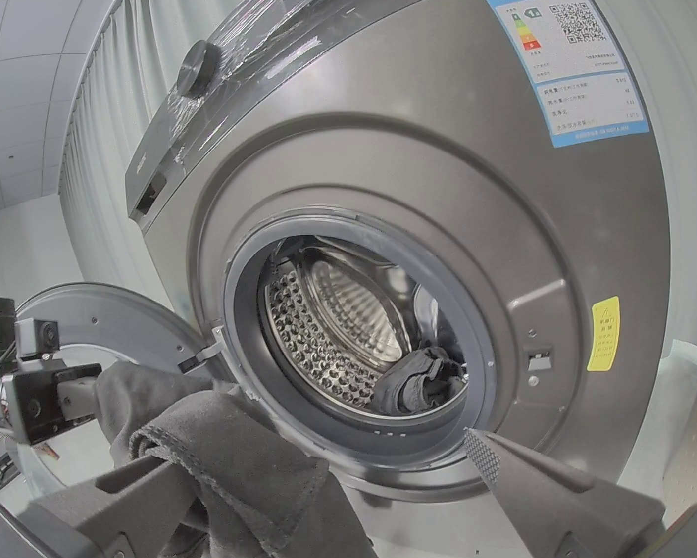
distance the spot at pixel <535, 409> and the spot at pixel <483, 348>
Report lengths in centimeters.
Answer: approx 7.4 cm
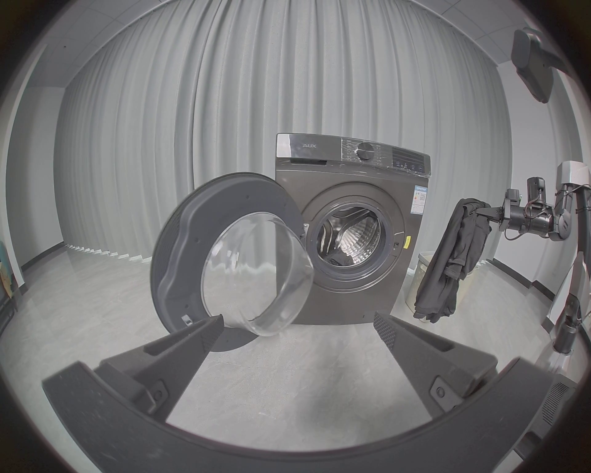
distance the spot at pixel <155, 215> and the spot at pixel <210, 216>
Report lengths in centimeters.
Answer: approx 123.9 cm
